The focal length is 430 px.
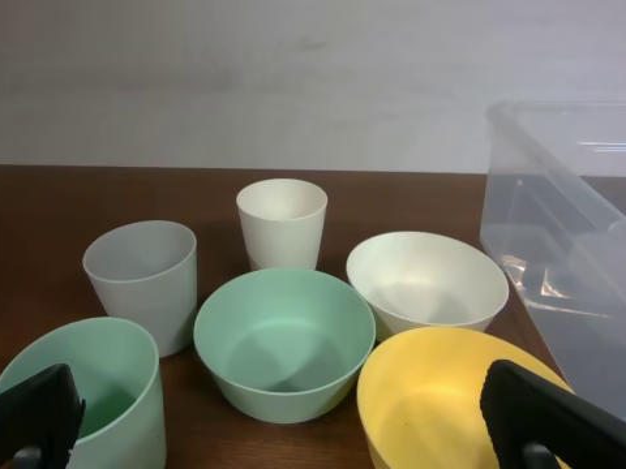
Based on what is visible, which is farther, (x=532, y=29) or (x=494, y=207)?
(x=532, y=29)

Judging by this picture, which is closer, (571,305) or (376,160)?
(571,305)

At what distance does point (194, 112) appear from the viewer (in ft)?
1.947

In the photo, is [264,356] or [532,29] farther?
[532,29]

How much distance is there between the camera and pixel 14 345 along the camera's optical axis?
319 millimetres

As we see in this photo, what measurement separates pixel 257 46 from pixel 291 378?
1.424ft

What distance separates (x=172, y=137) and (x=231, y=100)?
106mm

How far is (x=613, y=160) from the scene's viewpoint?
0.432m

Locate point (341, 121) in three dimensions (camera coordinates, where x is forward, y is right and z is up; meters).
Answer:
(0.592, 0.038, 0.157)

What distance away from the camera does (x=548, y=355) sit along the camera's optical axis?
31.8cm

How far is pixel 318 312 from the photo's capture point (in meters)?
0.330

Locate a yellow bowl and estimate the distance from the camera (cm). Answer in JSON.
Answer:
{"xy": [441, 392], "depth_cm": 28.7}

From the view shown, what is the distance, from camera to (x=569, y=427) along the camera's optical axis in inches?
2.80

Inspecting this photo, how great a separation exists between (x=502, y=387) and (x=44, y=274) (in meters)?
0.435

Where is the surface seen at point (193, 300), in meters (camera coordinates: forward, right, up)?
(0.302, -0.087, -0.048)

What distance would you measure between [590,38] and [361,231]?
37.0 cm

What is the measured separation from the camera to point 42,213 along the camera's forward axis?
20.06 inches

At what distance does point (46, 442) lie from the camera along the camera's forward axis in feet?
0.260

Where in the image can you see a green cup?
(90, 392)
